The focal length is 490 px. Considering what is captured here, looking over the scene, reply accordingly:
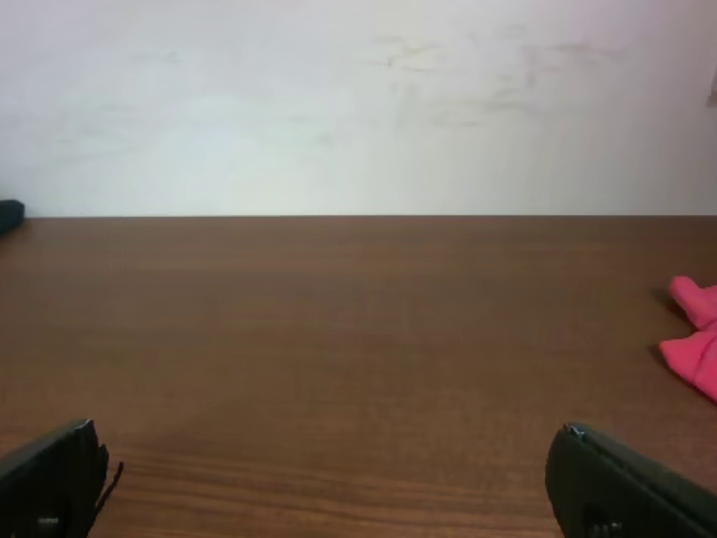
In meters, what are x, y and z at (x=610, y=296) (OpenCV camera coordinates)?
(0.224, 0.025, 0.449)

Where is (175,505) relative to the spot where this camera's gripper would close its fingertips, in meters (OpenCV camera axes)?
(-0.097, 0.100, 0.173)

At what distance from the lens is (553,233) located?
56.5 cm

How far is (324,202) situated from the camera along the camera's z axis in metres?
0.619

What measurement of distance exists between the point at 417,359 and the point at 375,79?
0.329 metres

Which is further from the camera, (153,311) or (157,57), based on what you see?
(157,57)

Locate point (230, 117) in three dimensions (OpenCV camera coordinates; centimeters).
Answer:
(-15.4, -18.3, 57.3)

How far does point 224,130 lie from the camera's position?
0.581 m

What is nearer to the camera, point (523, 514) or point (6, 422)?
point (523, 514)

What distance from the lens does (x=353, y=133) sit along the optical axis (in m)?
0.576

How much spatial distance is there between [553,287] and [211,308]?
1.050ft

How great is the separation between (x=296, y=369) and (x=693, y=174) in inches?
20.23

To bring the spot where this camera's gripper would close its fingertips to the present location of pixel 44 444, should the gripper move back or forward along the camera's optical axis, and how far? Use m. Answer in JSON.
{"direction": "back", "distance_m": 0.020}

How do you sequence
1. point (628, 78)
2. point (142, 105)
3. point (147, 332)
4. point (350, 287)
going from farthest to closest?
1. point (142, 105)
2. point (628, 78)
3. point (350, 287)
4. point (147, 332)

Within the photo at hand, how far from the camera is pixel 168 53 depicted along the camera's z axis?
0.540m

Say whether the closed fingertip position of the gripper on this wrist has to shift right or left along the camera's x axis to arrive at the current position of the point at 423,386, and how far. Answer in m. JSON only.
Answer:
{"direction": "right", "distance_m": 0.053}

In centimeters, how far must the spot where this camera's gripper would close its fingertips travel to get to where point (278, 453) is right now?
22.5

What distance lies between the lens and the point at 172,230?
1.957ft

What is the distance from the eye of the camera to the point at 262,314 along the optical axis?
0.433 m

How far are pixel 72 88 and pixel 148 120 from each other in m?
0.099

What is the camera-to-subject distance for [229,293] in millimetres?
465

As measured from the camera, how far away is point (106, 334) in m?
0.411

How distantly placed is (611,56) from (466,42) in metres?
0.151

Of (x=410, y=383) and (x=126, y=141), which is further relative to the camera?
(x=126, y=141)

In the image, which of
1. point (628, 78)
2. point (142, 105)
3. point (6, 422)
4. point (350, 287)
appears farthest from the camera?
point (142, 105)

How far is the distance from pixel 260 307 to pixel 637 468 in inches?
15.49

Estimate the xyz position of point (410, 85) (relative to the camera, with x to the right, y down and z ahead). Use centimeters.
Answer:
(5.7, -20.5, 54.7)
